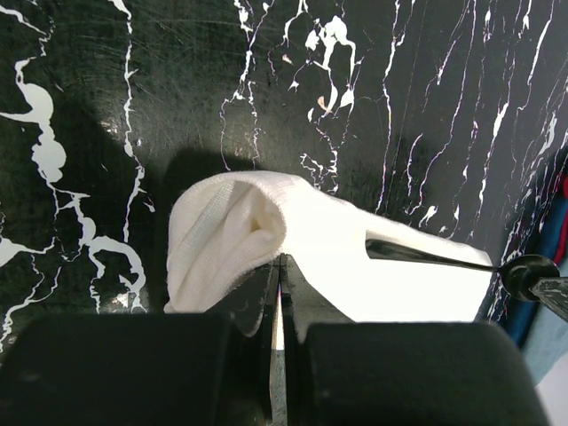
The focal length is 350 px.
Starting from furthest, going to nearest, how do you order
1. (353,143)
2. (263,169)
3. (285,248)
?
(353,143) → (263,169) → (285,248)

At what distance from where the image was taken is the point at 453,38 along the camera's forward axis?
20.5 centimetres

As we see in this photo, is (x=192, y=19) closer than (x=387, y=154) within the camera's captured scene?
Yes

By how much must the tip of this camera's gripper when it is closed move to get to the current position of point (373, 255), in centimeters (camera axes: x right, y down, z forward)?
(5.1, 0.3, 4.6)

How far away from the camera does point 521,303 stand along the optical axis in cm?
45.6

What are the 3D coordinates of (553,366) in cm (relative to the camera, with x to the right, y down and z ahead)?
(41.7, 23.3, 53.3)

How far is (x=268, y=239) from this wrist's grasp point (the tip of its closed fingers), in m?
0.02

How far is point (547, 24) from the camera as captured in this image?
270mm

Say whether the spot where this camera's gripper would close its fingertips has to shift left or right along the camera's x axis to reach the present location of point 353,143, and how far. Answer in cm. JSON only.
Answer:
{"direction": "right", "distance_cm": 3.8}

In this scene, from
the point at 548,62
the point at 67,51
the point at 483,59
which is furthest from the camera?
the point at 548,62

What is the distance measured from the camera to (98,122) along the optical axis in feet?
0.36

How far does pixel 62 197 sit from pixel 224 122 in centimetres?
6.2

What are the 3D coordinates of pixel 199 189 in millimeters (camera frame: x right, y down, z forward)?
(-33, -10, 133)

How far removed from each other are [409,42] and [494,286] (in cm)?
32.3

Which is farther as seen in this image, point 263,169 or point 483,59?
point 483,59

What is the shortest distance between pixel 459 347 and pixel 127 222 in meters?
0.12

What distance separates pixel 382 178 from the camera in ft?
0.68

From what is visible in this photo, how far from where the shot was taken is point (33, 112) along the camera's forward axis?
99mm

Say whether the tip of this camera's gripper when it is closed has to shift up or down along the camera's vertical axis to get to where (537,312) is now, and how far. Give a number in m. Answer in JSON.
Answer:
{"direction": "down", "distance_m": 0.106}

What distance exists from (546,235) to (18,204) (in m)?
0.52

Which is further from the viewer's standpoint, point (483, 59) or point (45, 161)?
point (483, 59)

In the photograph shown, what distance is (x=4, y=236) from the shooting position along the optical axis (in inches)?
4.09

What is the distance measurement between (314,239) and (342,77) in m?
0.08

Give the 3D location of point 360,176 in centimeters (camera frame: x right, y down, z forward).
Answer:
(4.2, -2.2, 19.4)

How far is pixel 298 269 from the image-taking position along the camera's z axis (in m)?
0.12

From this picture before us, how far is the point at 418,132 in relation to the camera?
213mm

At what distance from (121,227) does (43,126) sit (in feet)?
0.13
